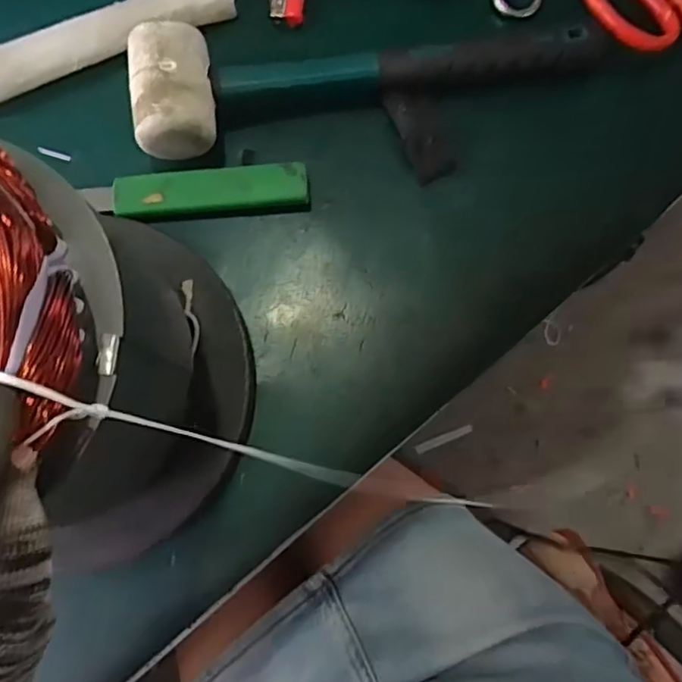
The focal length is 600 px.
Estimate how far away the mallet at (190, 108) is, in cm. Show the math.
Opposite edges: (127, 53), (602, 53)
Real size ≈ 28.6 cm
Apparent size = 602 - 127 = 475 px
Distance = focal length · real size / apparent size = 600 · 28.6 / 475 = 36.1 cm
